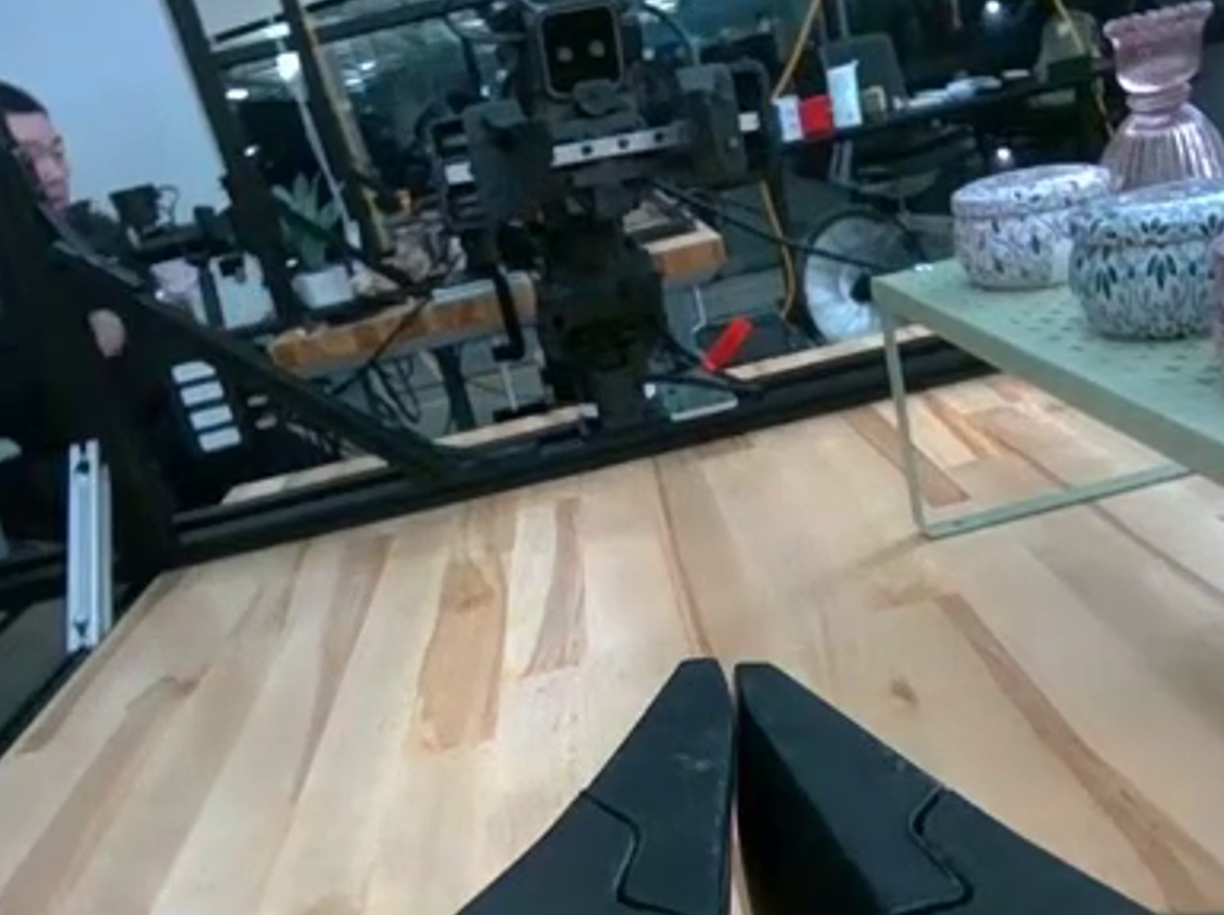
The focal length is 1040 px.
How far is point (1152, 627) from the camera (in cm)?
41.8
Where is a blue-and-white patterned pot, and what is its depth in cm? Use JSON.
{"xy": [1012, 211], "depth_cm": 40.4}
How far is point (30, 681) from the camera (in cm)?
62.7
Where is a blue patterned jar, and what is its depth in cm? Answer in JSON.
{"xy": [1146, 233], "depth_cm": 30.6}
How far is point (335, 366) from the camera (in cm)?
175.3
